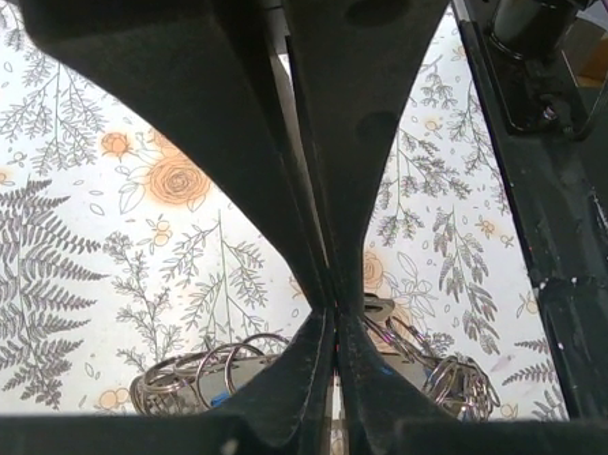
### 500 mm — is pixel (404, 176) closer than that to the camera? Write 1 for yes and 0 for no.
1

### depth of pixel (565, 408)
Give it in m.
0.31

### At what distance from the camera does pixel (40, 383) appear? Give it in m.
0.31

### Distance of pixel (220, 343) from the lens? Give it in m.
0.32

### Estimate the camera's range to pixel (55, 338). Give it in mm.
321

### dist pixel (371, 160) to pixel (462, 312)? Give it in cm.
26

